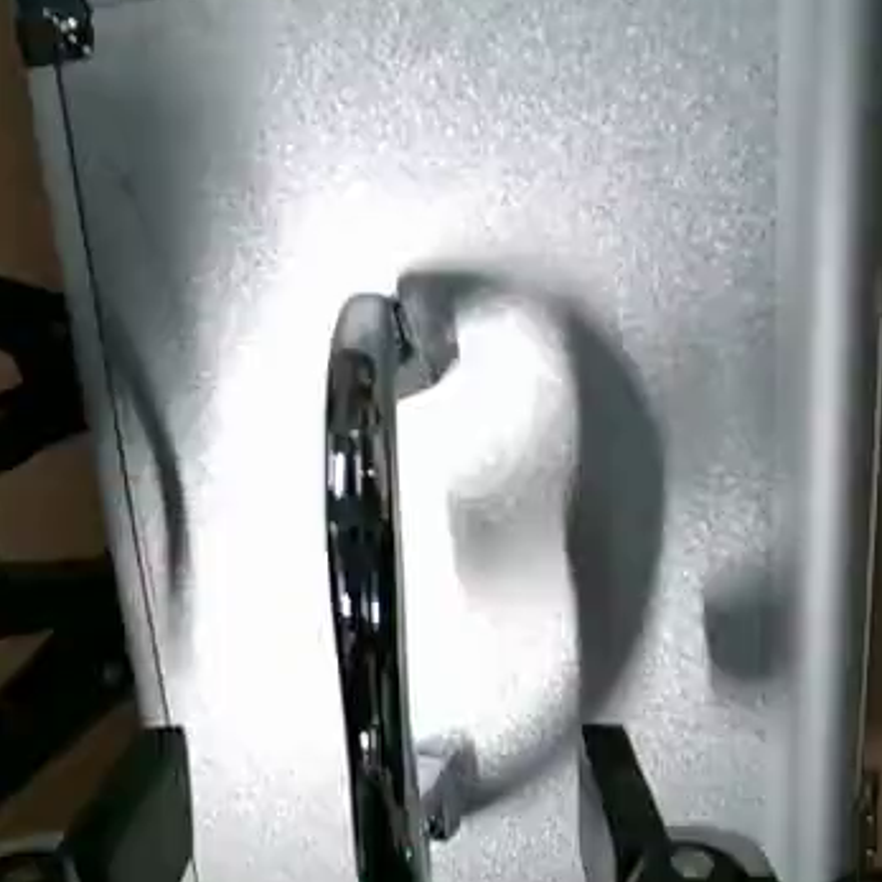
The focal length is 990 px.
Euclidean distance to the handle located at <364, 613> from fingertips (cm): 2.8
